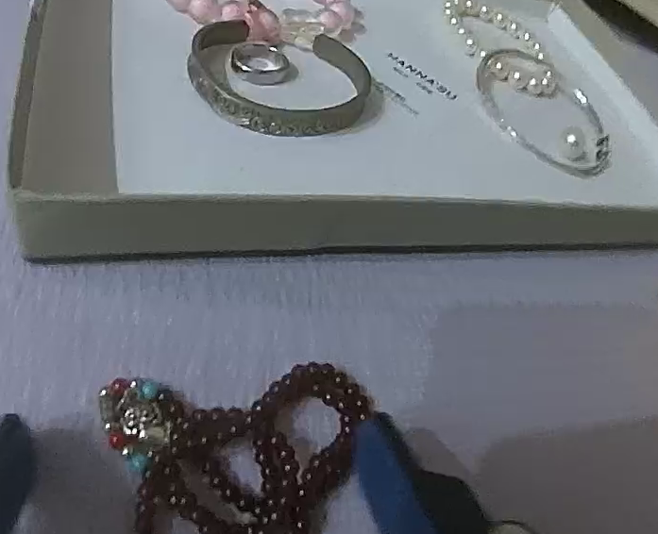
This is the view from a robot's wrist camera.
Compare pixel (181, 2) with pixel (105, 162): which one is closer to the camera? It's pixel (105, 162).
Find the distance between pixel (128, 271) and the camera. [m] Estimated at 0.145 metres.
In this picture, how far from the camera is pixel (77, 297) (m)? Approximately 0.136 metres.
Checking: how far is pixel (303, 273) from my camera right now (m)? It's about 0.161 metres away.
Range to pixel (636, 334) (m)? It's 0.190 metres away.
Let me check the distance from pixel (303, 273) to pixel (489, 353). [m] approx 0.059 metres
